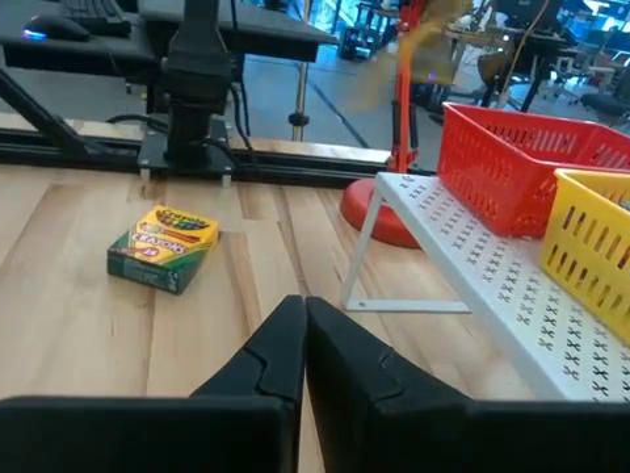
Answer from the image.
Operator: Say which is nearer to the lens: point (368, 291) or point (26, 344).
Robot: Point (26, 344)
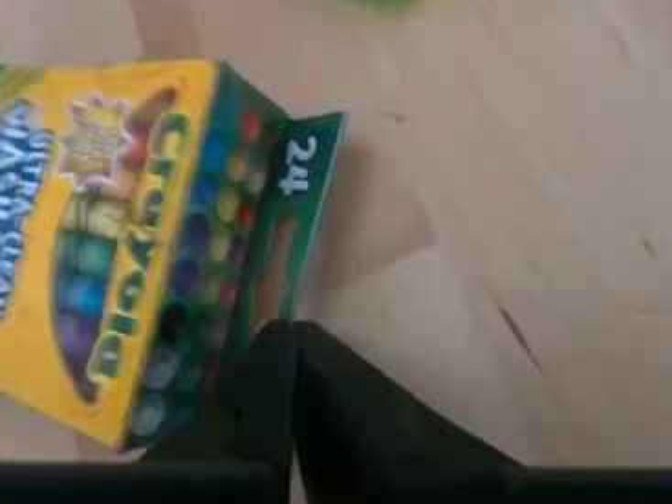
Operator: Say which is nearer to the lens: point (520, 325) or point (297, 65).
Robot: Point (520, 325)
